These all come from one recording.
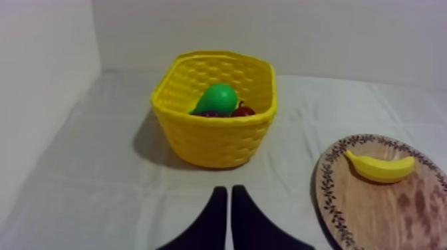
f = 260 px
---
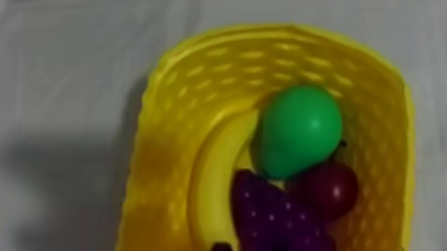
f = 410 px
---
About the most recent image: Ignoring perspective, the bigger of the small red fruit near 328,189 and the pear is the pear.
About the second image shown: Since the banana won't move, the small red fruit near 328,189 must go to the left in the image to meet it.
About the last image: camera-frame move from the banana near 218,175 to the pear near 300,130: 64 mm to the right, 37 mm up and 21 mm back
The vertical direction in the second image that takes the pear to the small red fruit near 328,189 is down.
